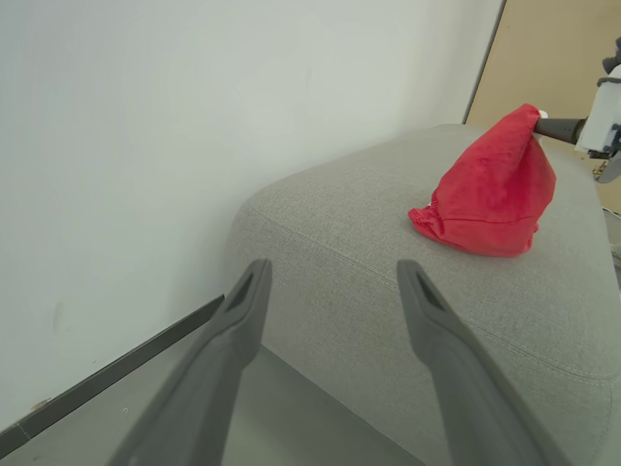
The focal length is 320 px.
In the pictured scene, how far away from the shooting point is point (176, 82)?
424 mm

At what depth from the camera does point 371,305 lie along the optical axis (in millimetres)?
360

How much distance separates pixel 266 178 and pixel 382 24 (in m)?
0.454

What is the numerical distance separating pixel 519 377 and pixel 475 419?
0.295 meters

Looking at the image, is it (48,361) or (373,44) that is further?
(373,44)

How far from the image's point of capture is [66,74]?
0.335 m

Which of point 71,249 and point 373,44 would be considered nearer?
point 71,249

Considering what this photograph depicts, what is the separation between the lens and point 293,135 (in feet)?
2.112

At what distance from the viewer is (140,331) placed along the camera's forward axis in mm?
569

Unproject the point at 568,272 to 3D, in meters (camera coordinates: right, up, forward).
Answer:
(0.312, -0.048, 0.349)

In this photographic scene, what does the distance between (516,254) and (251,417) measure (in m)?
0.471

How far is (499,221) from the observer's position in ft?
1.095

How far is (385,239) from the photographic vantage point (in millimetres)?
386

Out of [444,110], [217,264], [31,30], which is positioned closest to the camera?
[31,30]

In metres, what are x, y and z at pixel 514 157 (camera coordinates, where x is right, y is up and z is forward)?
(0.223, 0.082, 0.321)

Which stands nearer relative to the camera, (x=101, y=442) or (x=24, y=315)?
(x=24, y=315)

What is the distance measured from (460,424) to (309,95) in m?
0.642

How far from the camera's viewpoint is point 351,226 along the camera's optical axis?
406 millimetres

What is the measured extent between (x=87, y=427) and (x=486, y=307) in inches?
23.14

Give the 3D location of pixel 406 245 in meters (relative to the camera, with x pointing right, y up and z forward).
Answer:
(0.118, -0.016, 0.376)

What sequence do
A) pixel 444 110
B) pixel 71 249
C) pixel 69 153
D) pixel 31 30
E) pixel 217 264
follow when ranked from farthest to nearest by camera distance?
pixel 444 110, pixel 217 264, pixel 71 249, pixel 69 153, pixel 31 30

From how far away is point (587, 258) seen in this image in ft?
1.259

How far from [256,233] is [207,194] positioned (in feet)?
0.508
